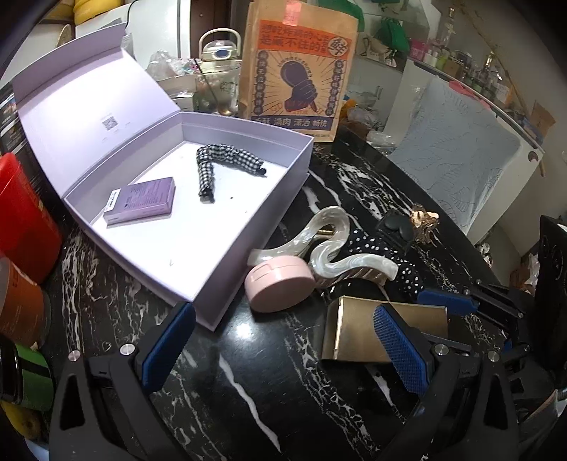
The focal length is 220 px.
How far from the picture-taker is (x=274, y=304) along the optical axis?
0.157 metres

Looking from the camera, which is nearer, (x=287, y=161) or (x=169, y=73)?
(x=287, y=161)

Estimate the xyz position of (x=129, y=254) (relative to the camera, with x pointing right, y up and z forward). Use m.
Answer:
(-0.156, -0.014, 0.182)

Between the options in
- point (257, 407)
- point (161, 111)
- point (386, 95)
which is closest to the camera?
point (257, 407)

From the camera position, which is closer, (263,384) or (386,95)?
(263,384)

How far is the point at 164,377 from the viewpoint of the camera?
0.066 m

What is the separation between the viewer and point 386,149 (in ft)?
4.563

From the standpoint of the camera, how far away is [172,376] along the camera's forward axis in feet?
0.421

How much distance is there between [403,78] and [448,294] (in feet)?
5.750

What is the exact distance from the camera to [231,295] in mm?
166

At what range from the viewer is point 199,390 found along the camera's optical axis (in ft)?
0.411

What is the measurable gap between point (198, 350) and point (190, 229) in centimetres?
11.9

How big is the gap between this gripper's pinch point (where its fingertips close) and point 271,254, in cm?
4.4

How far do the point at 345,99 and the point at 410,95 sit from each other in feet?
2.256

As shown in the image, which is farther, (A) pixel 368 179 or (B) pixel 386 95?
(B) pixel 386 95

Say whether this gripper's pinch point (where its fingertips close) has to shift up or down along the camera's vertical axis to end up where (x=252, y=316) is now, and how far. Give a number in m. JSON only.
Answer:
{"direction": "down", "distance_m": 0.027}

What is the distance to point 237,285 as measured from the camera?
17.2 centimetres

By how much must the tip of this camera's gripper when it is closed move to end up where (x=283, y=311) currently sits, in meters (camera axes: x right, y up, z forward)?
(0.001, -0.023, 0.042)

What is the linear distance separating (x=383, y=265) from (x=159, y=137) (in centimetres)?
33.1

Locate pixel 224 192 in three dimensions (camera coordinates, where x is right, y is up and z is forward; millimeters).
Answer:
(-67, 56, 243)

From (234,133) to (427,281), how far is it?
308mm

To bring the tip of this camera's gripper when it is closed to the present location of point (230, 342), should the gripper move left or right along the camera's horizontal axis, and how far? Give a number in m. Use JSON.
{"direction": "left", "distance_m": 0.040}

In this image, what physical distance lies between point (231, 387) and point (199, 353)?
3.6cm

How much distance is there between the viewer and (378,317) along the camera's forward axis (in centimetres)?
10.0

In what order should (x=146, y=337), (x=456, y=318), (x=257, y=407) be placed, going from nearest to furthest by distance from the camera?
(x=146, y=337)
(x=257, y=407)
(x=456, y=318)

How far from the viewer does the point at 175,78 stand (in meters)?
0.269

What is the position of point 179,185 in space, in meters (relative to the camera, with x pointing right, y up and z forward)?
(-0.128, 0.068, 0.245)
